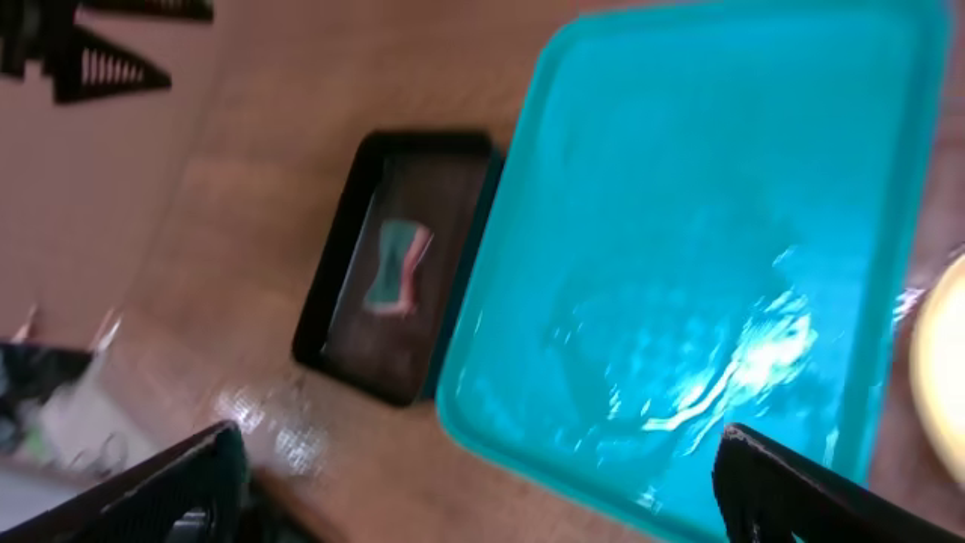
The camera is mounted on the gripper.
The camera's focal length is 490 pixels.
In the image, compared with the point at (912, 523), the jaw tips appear higher.
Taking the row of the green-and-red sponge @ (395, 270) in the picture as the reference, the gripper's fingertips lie below it.
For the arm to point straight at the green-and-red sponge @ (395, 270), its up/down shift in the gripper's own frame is 137 mm down.
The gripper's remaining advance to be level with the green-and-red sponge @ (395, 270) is 381 mm.
